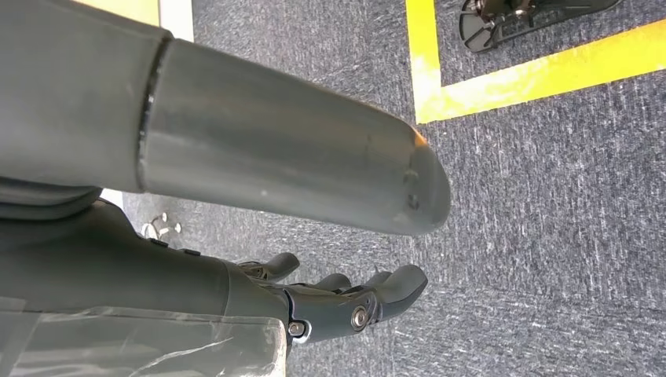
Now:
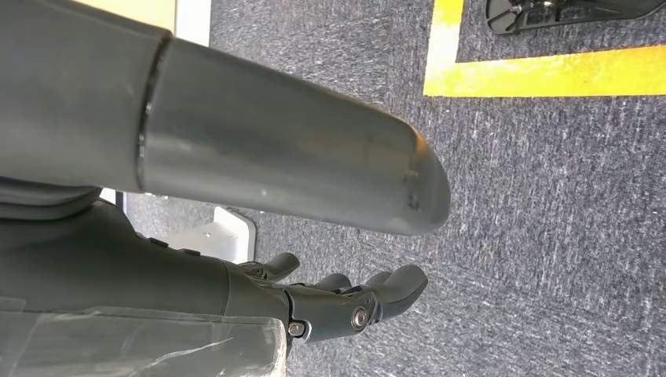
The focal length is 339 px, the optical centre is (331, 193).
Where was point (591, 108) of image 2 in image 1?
[589, 99]
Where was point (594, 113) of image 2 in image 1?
[593, 103]
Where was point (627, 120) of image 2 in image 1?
[630, 101]
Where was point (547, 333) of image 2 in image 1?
[616, 345]
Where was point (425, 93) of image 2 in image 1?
[418, 121]
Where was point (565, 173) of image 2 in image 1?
[582, 166]
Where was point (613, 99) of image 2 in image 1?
[609, 85]
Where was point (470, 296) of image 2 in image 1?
[516, 320]
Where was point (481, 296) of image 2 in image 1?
[528, 318]
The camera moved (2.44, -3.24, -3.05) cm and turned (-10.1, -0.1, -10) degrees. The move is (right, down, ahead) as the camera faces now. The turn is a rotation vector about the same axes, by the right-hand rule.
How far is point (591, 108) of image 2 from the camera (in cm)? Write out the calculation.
Same point in image 1: (589, 99)
Lens distortion: small
With the camera's turn undone = (589, 99) rotated by (10.1, 0.1, 10) degrees = (623, 81)
Disparity in x = 623 - 591 = 32 px
Pixels from centre = 623 - 331 = 292 px
Depth = (focal length × move right - pixels from centre × move ahead) / disparity = (339 × 2.44 - 292 × (-3.05)) / 32 = (827.16 - (-890.6)) / 32 = 1717.76 / 32 = 53.7 cm
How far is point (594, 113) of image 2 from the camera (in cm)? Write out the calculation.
Same point in image 1: (593, 103)
Lens distortion: small
With the camera's turn undone = (593, 103) rotated by (10.1, 0.1, 10) degrees = (625, 86)
Disparity in x = 625 - 594 = 31 px
Pixels from centre = 625 - 331 = 294 px
Depth = (focal length × move right - pixels from centre × move ahead) / disparity = (339 × 2.44 - 294 × (-3.05)) / 31 = (827.16 - (-896.7)) / 31 = 1723.86 / 31 = 55.6 cm
